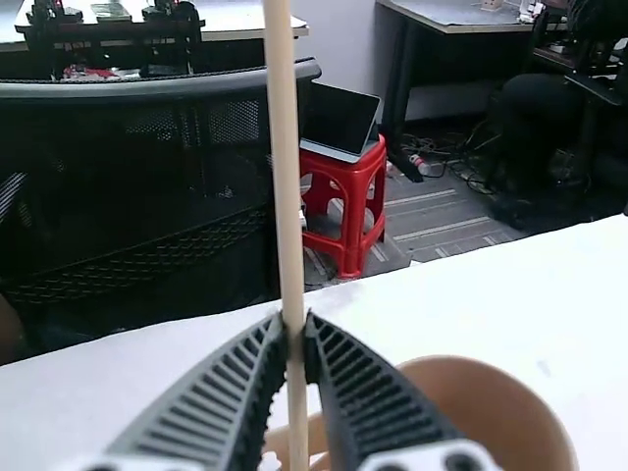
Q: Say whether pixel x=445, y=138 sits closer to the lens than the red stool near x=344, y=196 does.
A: No
